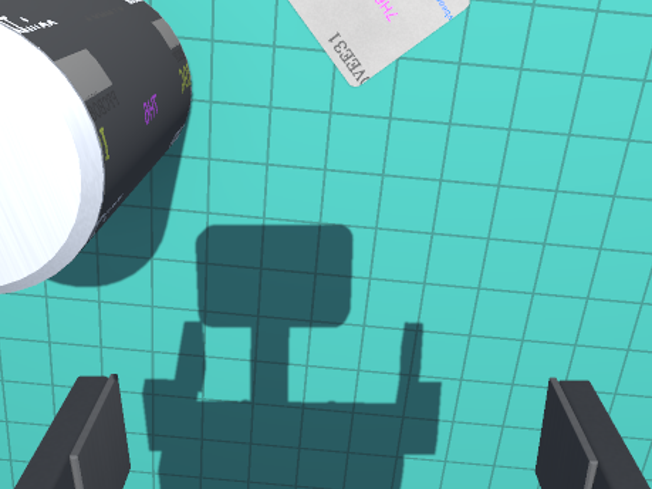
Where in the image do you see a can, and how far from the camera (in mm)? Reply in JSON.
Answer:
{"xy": [13, 128], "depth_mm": 155}

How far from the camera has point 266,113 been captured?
264 millimetres

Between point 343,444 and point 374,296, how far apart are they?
8.1 centimetres

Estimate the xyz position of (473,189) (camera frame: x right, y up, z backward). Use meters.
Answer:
(0.060, 0.022, -0.275)

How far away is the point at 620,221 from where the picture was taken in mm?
279

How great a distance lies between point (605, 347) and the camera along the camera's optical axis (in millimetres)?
304

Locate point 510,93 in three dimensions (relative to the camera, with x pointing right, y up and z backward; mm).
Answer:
(71, 58, -258)

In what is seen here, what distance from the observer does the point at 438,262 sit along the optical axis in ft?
0.946

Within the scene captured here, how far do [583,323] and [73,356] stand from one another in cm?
23.0

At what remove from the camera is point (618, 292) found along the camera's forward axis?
292 mm

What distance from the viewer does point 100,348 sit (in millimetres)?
311

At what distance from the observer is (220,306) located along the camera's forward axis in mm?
300

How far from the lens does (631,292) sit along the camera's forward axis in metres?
0.292
